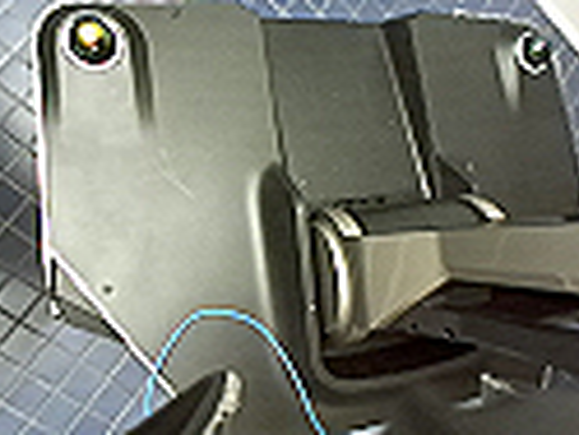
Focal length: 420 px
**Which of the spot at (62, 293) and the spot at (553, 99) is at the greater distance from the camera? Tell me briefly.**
I'd go with the spot at (553, 99).

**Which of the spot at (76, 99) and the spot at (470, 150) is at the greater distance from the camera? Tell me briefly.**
I'd go with the spot at (470, 150).

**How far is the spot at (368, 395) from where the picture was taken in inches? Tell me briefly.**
Its depth is about 15.7 in.

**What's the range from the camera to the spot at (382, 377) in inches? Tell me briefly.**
I'd estimate 15.4 in.

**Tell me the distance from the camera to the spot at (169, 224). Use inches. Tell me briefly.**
The spot at (169, 224) sits about 15.1 in away.

